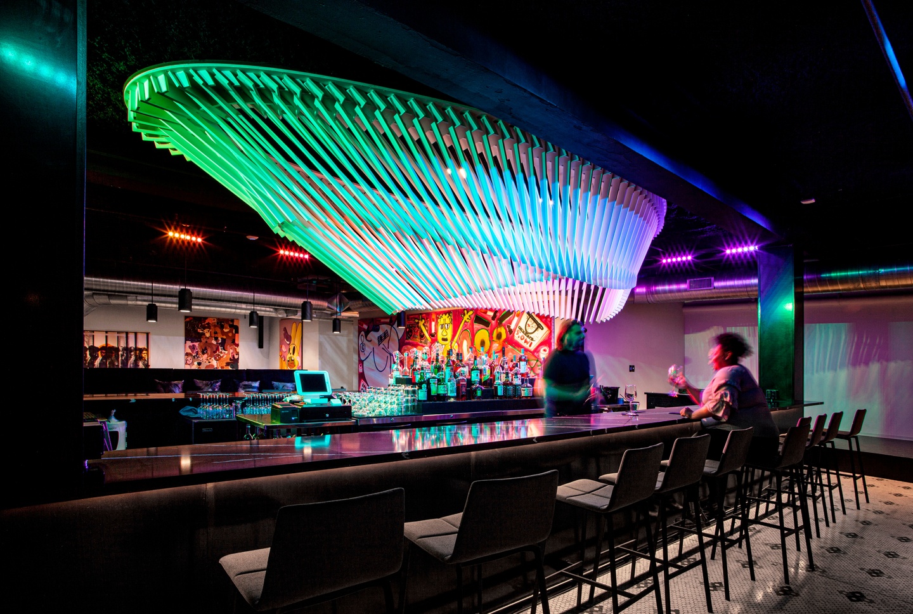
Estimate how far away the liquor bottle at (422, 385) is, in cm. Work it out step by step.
Opposite edges: (420, 370), (423, 400)
Real span ≈ 31.6 cm
Apparent span = √((423 - 420)² + (400 - 370)²) = 30 px
Focal length ≈ 500 px
Depth = focal length × real span / apparent span = 500 × 31.6 / 30 = 526.7 cm
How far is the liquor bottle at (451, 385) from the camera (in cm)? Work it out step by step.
Opposite edges: (448, 367), (452, 400)
Real span ≈ 36.2 cm
Apparent span = √((452 - 448)² + (400 - 367)²) = 33 px
Depth = focal length × real span / apparent span = 500 × 36.2 / 33 = 548.5 cm
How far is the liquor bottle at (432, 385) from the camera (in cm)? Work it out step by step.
Opposite edges: (432, 373), (432, 400)
Real span ≈ 28.0 cm
Apparent span = 400 - 373 = 27 px
Depth = focal length × real span / apparent span = 500 × 28.0 / 27 = 518.5 cm
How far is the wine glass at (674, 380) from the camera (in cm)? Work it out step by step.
Opposite edges: (675, 364), (676, 396)
Real span ≈ 25.7 cm
Apparent span = √((676 - 675)² + (396 - 364)²) = 32 px
Depth = focal length × real span / apparent span = 500 × 25.7 / 32 = 401.6 cm
